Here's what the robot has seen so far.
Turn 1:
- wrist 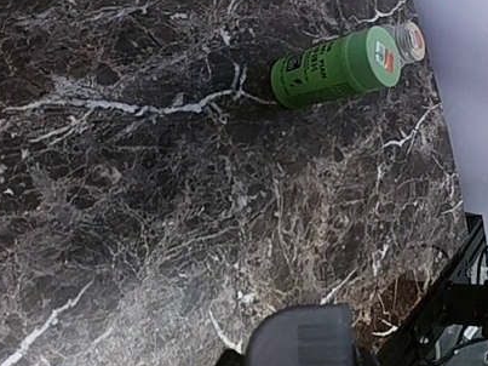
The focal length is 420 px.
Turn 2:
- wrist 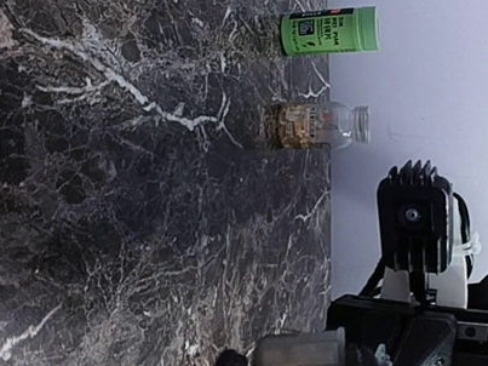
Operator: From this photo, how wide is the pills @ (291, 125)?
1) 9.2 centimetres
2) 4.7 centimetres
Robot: 2
